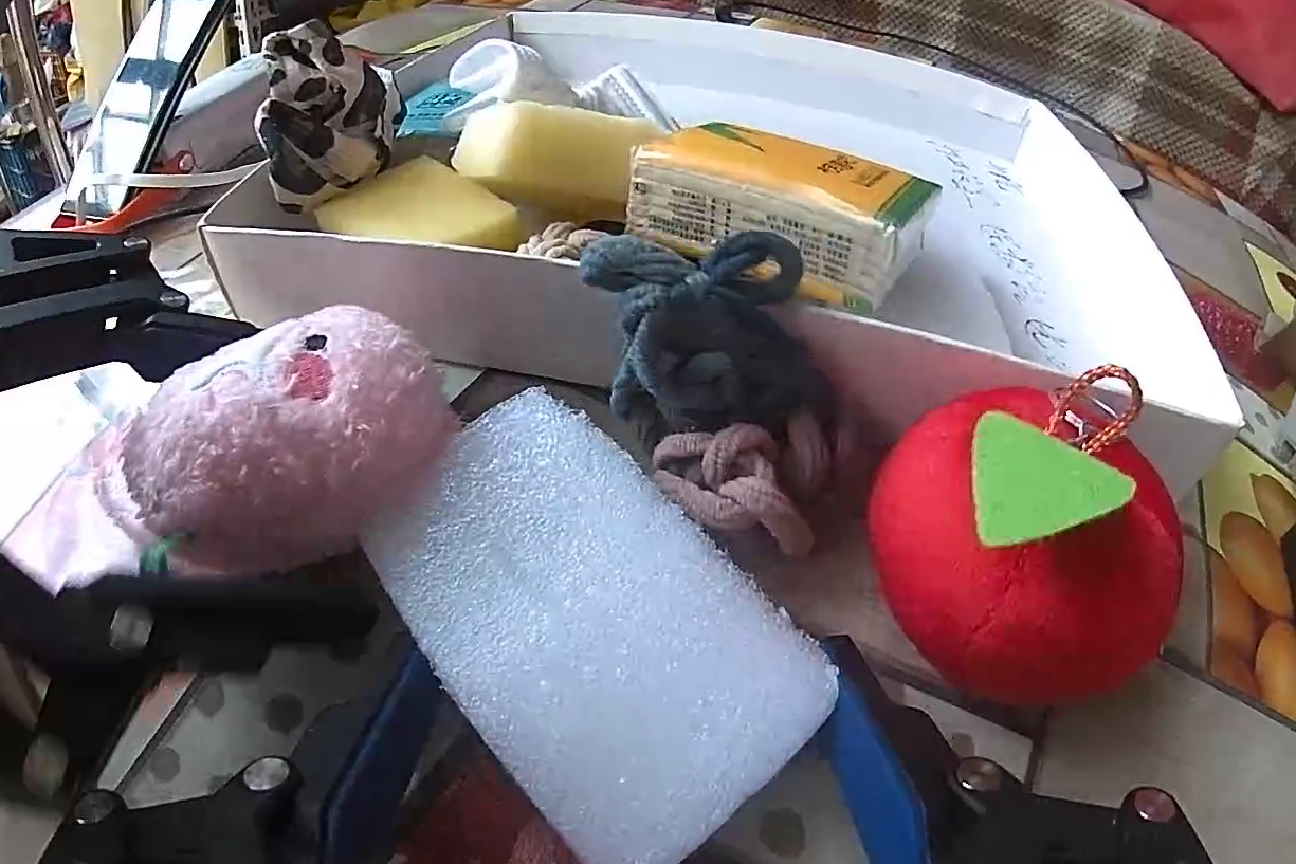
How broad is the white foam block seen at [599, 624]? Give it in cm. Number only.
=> 5.2
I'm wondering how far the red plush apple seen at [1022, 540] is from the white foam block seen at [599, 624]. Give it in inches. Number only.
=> 2.6
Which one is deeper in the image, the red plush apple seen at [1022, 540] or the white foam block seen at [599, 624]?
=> white foam block
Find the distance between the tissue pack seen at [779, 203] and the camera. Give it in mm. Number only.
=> 140
